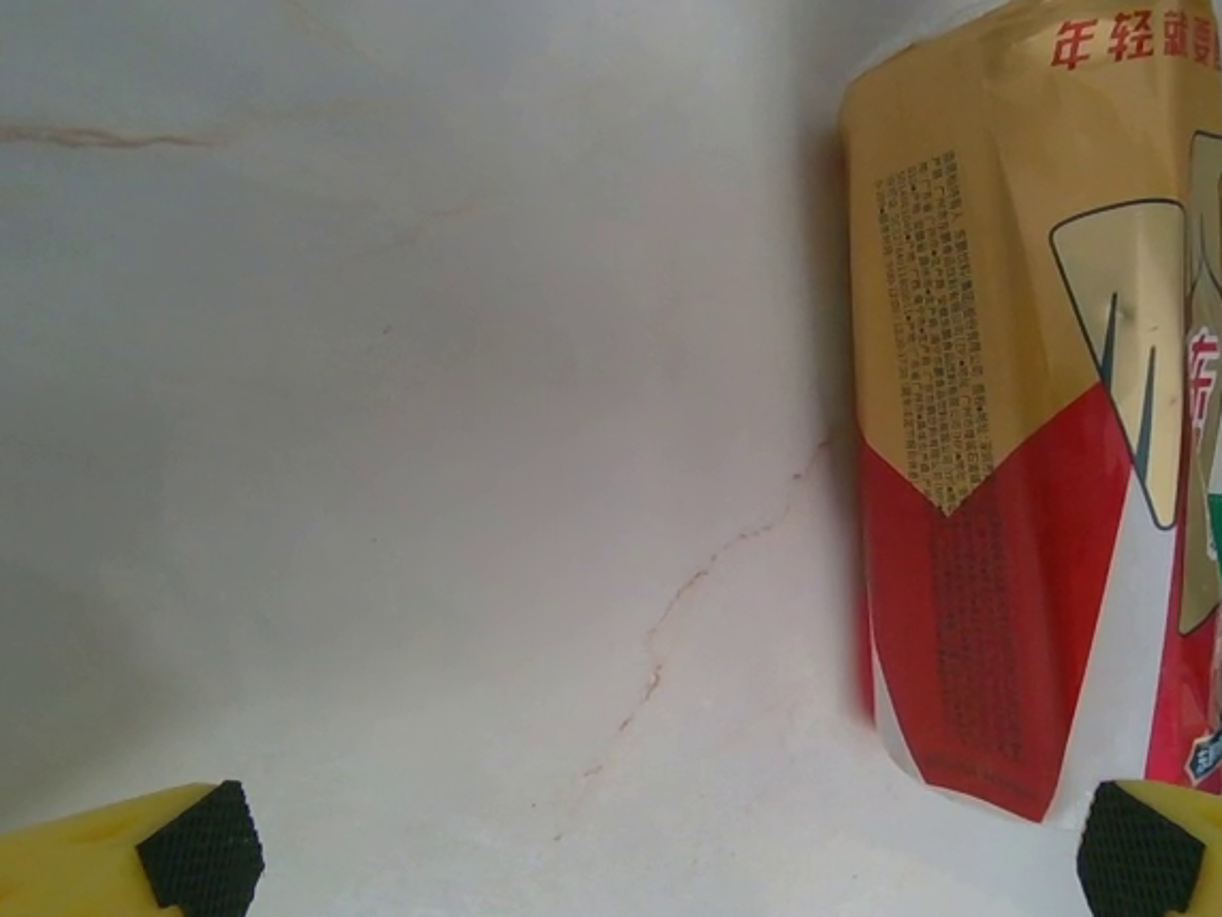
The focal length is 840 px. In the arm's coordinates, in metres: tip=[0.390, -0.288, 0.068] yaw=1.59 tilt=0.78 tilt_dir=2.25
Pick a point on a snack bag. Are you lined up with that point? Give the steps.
Snack bag: at (1032, 426)
Where the gripper would land if lowered straight down: (473, 737)
Gap right in the image: about 0.075 m
Gap up in the image: about 0.048 m
Image right, in the arm's axes = (cos(yaw), sin(yaw)) = (cos(1.59), sin(1.59)) = (-0.019, 1.000)
Image up, in the arm's axes = (-sin(yaw), cos(yaw)) = (-1.000, -0.019)
Move = gap right * image right + gap up * image up = 0.075 * (-0.019, 1.000) + 0.048 * (-1.000, -0.019) = (-0.049, 0.074) m
Goal = tip + move = (0.390, -0.288) + (-0.049, 0.074) = (0.341, -0.214) m
Distance to move = sqrt((-0.049)^2 + 0.074^2) = 0.089 m
Lined up (within 0.02 m)? 0.089 >= 0.02, so no
